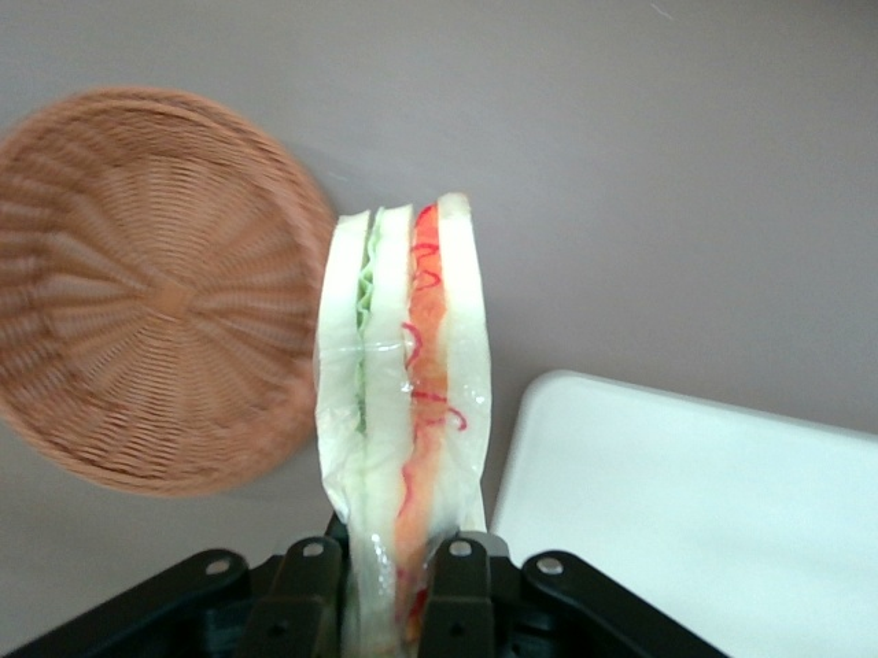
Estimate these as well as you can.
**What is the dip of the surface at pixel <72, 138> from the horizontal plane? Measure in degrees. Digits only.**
60

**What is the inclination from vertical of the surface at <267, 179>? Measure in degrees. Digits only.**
29

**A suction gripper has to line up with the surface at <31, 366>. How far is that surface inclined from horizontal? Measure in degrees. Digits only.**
50

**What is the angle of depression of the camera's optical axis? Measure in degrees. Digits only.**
82

